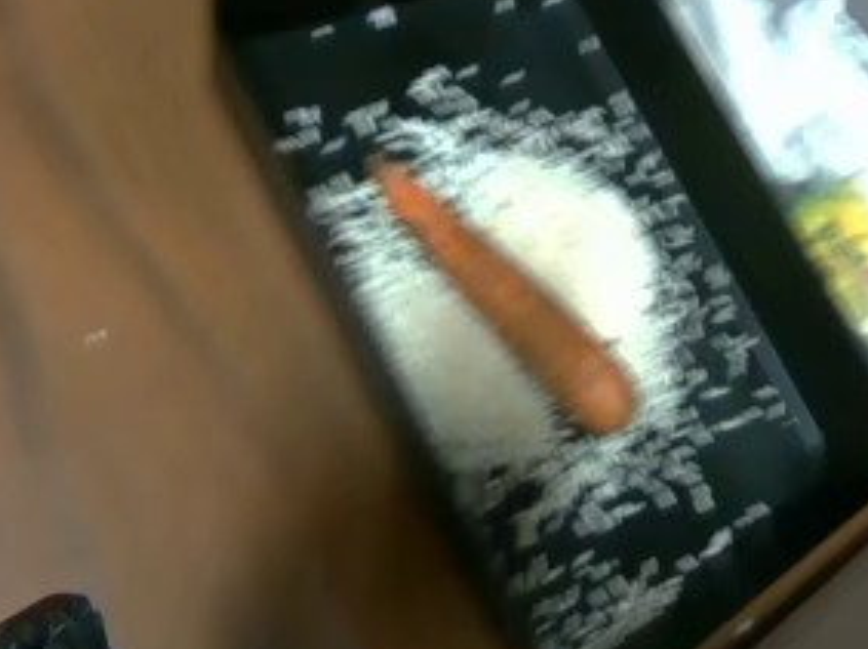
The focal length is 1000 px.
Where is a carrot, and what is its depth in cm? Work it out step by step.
Position in the image: (555, 349)
Opposite edges: (381, 161), (625, 422)
Apparent span = √((625 - 381)² + (422 - 161)²) = 357 px
Actual span ≈ 12.9 cm
Distance from the camera = focal length · actual span / apparent span = 1000 · 12.9 / 357 = 36.1 cm
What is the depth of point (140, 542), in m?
0.296
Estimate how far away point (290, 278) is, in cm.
34.4
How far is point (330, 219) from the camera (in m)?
0.355
